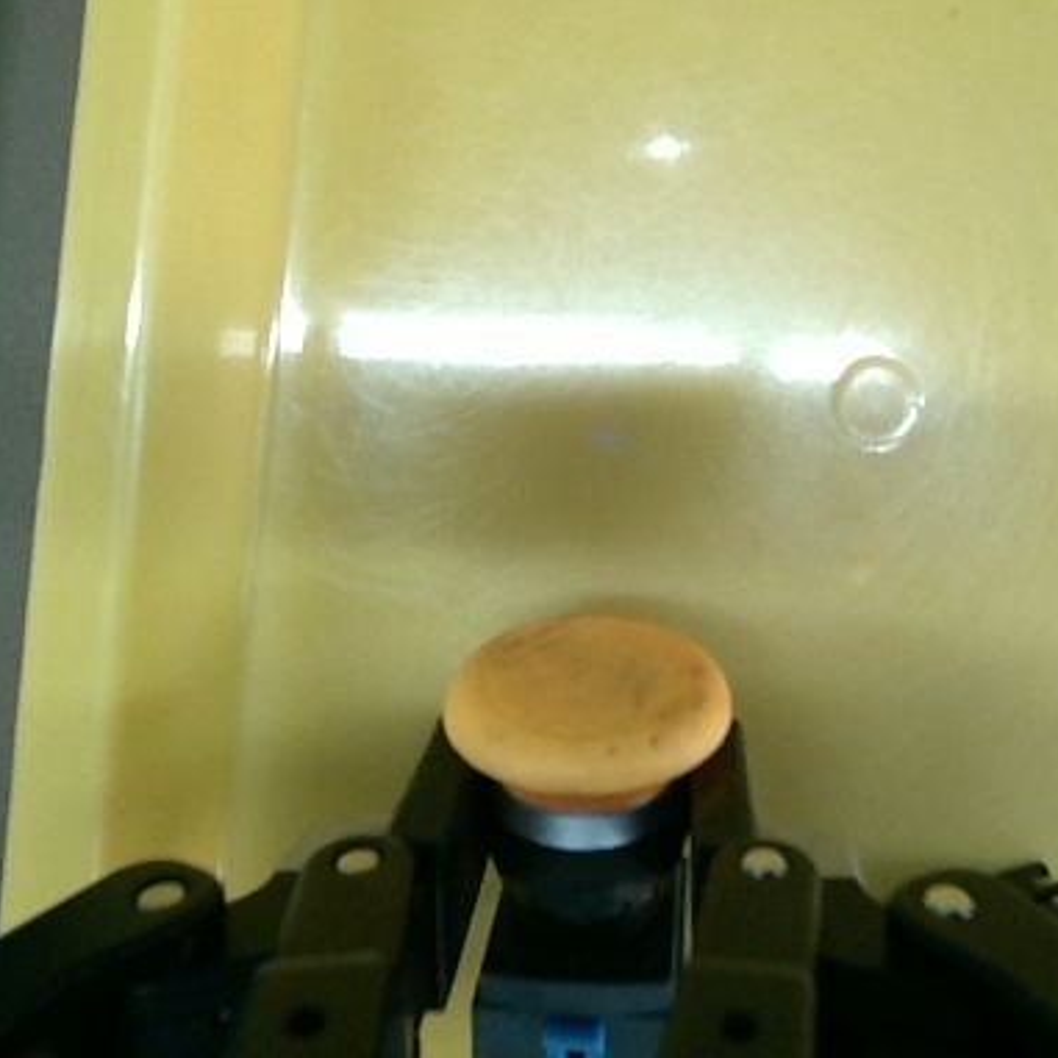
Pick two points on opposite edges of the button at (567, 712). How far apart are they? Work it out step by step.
Physical size: about 3.8 cm
Opposite edges: (442, 712), (731, 712)
Size in pixels = 731 - 442 = 289 px
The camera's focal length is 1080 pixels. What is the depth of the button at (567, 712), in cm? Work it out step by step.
Depth = focal length * physical size / size in pixels = 1080 * 3.8 / 289 = 14.2 cm
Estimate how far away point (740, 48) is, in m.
0.19
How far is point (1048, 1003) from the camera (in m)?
0.09
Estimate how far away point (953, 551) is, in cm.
19.5
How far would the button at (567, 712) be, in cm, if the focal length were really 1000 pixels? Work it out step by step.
Depth = focal length * physical size / size in pixels = 1000 * 3.8 / 289 = 13.1 cm
